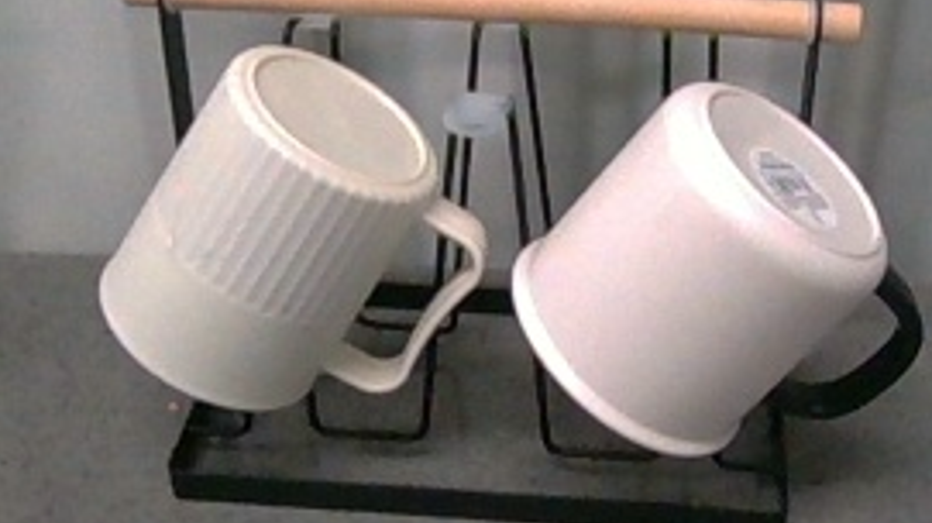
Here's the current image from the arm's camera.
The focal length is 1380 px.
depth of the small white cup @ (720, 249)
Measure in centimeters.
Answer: Maybe 40.0 cm.
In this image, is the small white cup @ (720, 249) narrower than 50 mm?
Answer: no
